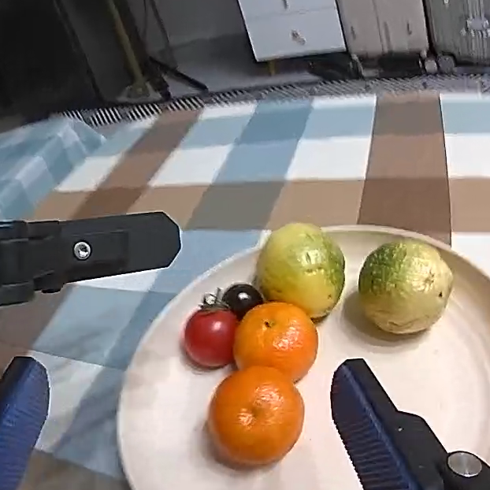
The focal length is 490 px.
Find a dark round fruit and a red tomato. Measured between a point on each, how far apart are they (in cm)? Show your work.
Dark round fruit: pixel (243, 297), depth ≈ 25.9 cm
Red tomato: pixel (208, 332), depth ≈ 24.6 cm
Difference in the image plane ≈ 2.6 cm
Depth difference = 25.9 - 24.6 = 1.3 cm
Distance = sqrt(difference in the image plane^2 + depth difference^2) = sqrt(2.6^2 + 1.3^2) = 2.9 cm
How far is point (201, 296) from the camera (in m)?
0.279
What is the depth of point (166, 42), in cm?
223.7
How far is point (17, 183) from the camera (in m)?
0.821
